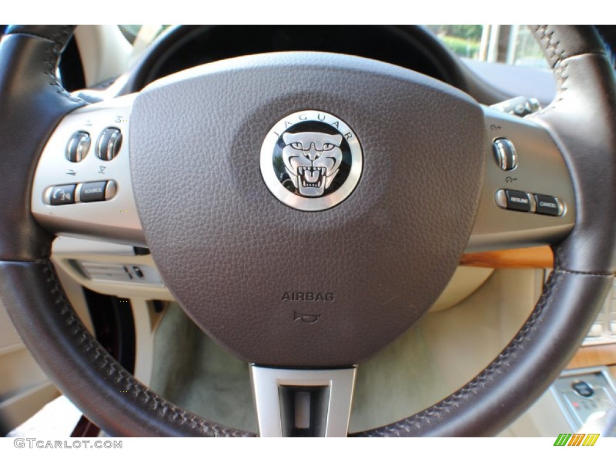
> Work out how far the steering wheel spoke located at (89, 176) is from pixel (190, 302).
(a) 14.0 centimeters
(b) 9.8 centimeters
b
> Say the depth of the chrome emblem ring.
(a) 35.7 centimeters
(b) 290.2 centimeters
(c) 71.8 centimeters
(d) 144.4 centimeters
a
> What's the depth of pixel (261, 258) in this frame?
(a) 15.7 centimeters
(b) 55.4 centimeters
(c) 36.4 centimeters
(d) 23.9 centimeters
c
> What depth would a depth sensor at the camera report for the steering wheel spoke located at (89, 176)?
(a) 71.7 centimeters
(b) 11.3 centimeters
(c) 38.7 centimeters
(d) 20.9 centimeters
c
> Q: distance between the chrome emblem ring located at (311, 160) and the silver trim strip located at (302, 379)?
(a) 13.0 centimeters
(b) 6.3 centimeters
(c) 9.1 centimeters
a
